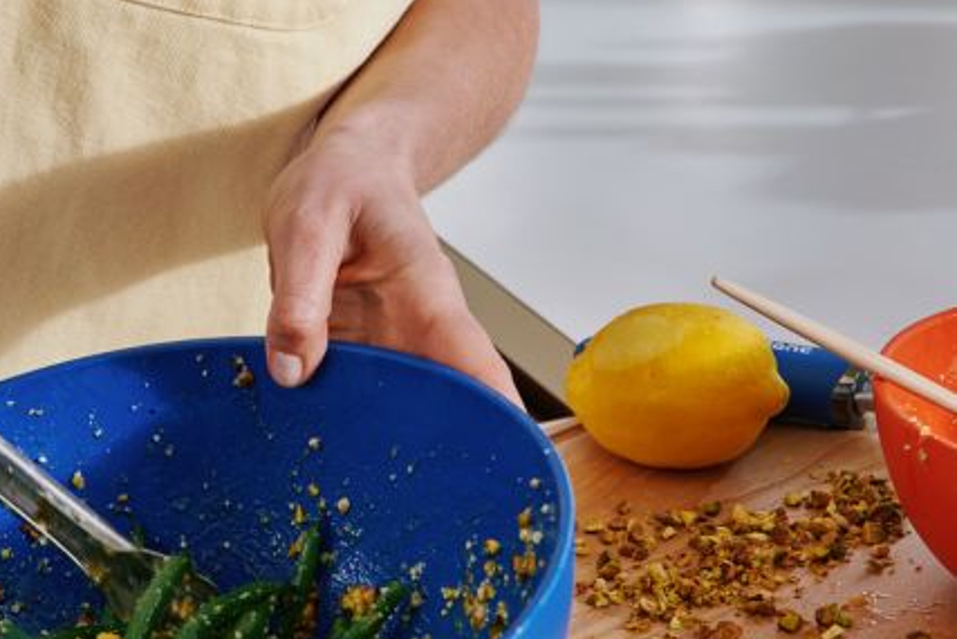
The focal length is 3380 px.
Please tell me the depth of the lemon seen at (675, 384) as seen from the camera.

about 1.32 metres

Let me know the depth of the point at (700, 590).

about 1.26 metres

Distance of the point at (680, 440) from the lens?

about 1.33 metres

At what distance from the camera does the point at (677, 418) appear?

about 1.32 metres

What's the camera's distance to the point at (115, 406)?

about 1.25 metres

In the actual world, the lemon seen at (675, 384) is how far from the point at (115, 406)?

about 0.23 metres

